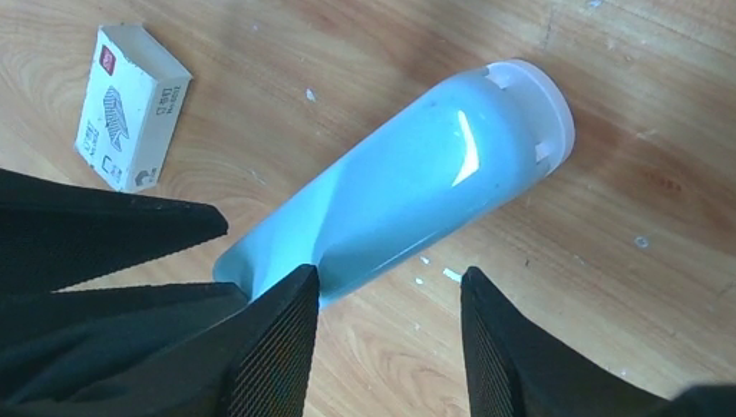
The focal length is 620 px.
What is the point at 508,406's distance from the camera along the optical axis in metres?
0.07

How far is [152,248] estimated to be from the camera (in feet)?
0.57

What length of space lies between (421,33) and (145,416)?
0.13m

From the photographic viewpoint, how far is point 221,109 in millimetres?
215

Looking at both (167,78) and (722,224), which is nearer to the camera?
(722,224)

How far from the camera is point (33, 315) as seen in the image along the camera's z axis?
134 millimetres

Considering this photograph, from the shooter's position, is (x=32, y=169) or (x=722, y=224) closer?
(x=722, y=224)

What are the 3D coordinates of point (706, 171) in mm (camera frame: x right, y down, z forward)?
(74, -8, 129)

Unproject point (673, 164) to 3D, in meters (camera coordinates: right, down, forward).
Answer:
(0.068, -0.010, 0.133)

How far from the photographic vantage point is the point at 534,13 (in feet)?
0.46

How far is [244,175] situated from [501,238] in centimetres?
9.7

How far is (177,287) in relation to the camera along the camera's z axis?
0.510 feet

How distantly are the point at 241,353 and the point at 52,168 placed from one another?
242mm

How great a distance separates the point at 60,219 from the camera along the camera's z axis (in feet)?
0.49

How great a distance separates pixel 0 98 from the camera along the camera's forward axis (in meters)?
0.30

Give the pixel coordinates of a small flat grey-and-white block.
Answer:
[134,108]

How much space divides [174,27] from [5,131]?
146mm

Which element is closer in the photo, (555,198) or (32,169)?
(555,198)
